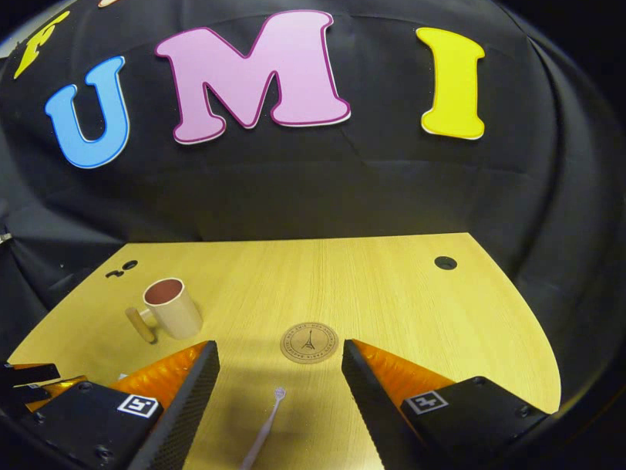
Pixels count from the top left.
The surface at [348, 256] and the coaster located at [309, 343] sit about 28.2 cm from each other.
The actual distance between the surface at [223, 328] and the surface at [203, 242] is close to 36.0 cm.
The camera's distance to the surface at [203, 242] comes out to 64.3 cm.
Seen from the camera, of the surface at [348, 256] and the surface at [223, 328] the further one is the surface at [348, 256].
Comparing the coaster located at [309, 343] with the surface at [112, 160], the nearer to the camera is the coaster located at [309, 343].
